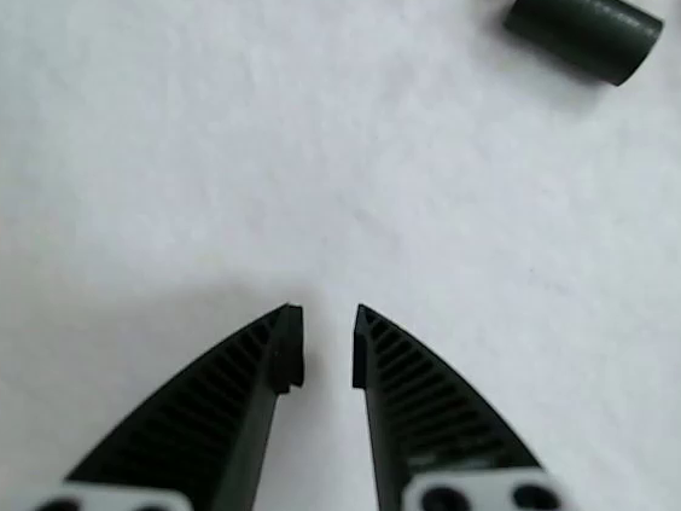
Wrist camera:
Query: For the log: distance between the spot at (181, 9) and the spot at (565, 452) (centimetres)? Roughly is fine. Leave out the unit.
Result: 15
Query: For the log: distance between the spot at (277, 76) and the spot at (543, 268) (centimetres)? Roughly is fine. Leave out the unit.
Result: 9
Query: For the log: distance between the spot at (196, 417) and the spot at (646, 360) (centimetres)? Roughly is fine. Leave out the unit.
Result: 11
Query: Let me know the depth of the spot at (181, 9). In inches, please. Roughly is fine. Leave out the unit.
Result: 6
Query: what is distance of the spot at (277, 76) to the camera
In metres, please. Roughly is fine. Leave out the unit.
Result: 0.15
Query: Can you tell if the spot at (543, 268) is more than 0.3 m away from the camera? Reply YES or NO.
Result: NO
